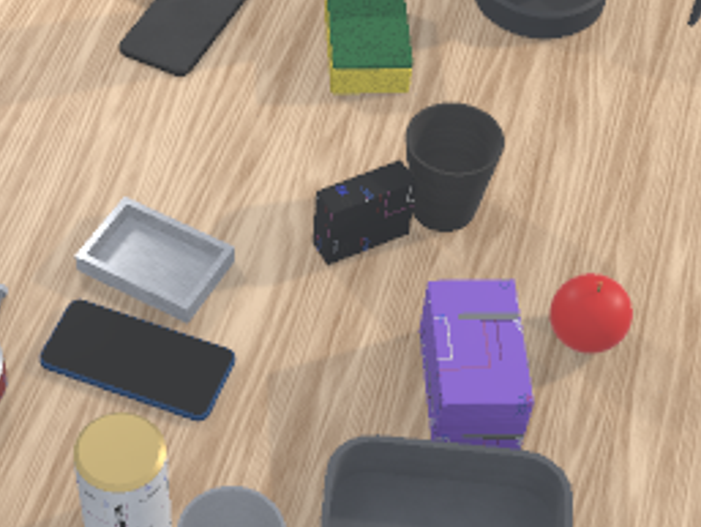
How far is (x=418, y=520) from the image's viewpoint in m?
1.176

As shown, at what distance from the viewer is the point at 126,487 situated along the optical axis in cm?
104.3

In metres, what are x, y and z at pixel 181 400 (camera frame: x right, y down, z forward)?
(-0.136, 0.110, 1.223)

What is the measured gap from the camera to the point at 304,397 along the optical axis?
1.243m

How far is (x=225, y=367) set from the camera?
1.246 metres

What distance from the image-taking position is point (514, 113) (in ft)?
4.769

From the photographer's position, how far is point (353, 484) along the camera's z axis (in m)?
1.191

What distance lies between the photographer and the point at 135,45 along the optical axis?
1471mm

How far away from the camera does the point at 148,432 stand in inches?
42.11

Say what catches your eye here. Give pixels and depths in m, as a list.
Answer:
- box (475,364): 1.189 m

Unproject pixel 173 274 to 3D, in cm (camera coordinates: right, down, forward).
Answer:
(-15.2, 1.0, 130.9)
